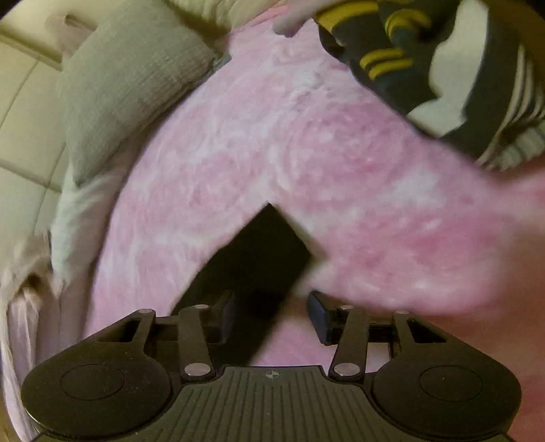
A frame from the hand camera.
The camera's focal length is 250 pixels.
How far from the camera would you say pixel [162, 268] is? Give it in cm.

Depth: 27 cm.

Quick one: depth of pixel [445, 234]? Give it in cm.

Maybe 11 cm.

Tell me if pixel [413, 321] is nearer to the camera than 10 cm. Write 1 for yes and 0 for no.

1

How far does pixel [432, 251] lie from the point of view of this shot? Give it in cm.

It's about 11 cm away.

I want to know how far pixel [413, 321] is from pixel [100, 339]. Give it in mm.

They're about 109 mm apart.

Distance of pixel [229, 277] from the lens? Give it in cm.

Roughly 20 cm from the viewpoint.

